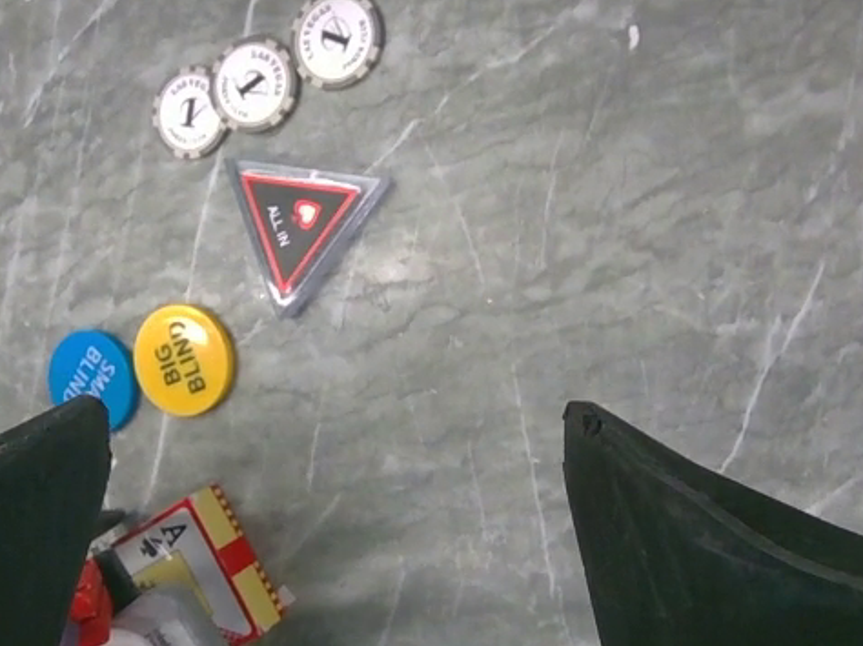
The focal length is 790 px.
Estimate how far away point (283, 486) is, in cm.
34.1
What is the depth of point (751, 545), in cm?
7.9
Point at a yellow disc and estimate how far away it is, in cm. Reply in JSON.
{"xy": [184, 350], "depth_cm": 34.9}
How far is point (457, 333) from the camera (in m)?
0.306
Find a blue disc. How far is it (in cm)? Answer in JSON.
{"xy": [88, 368], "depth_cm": 37.1}
